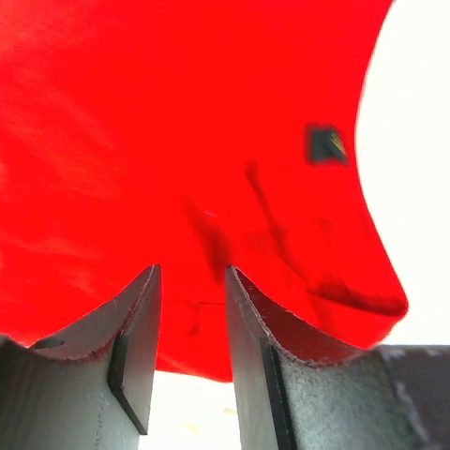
**Question:** my fingertips and the red cloth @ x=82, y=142, less than 4.8 centimetres apart?
**Answer:** no

